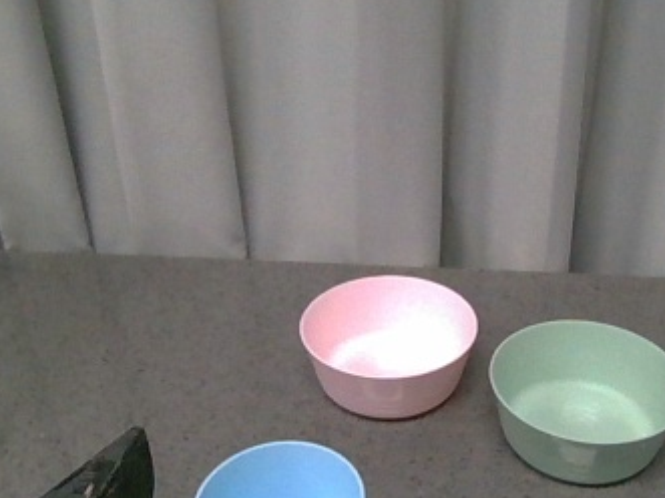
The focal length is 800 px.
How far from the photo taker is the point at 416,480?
47.2 centimetres

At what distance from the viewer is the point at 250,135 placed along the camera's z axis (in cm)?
67.4

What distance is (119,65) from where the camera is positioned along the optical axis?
0.62m

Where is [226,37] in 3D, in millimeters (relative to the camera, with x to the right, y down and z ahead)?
(-82, -165, 635)

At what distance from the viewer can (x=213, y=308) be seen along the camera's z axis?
2.134ft

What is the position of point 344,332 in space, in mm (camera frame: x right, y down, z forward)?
(9, 61, 583)

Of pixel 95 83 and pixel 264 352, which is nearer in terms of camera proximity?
pixel 264 352

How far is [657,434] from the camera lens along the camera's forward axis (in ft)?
1.40

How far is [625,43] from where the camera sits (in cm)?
61.3

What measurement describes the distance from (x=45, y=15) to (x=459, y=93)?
1.087 feet

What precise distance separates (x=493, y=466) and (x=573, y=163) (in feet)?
0.90

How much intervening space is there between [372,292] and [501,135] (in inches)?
6.64

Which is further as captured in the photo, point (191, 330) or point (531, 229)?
point (531, 229)

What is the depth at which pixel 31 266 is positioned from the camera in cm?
72.8

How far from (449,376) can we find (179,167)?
0.30m

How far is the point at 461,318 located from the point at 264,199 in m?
0.23

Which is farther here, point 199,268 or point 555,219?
point 199,268

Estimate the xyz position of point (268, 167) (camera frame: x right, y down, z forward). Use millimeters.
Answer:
(-53, -68, 685)

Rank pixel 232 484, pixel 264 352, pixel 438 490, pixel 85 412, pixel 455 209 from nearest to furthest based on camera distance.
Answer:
pixel 232 484, pixel 438 490, pixel 85 412, pixel 264 352, pixel 455 209

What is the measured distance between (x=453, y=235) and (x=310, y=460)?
0.36 m

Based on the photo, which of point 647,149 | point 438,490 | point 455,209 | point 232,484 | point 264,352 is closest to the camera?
point 232,484

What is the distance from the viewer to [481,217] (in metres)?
0.69

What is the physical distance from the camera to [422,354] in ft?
1.89
